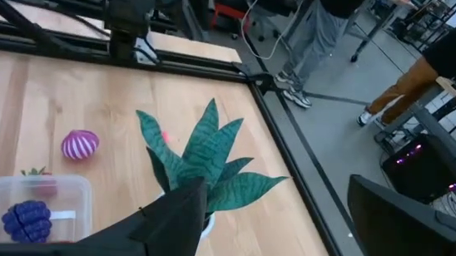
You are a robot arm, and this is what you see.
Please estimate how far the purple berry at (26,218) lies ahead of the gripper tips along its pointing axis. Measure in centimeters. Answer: 18.6
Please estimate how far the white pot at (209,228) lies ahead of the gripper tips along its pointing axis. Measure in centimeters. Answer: 24.1
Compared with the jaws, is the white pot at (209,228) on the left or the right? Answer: left
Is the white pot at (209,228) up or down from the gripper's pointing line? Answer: down
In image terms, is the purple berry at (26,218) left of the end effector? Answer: yep
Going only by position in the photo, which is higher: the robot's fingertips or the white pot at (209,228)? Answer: the robot's fingertips
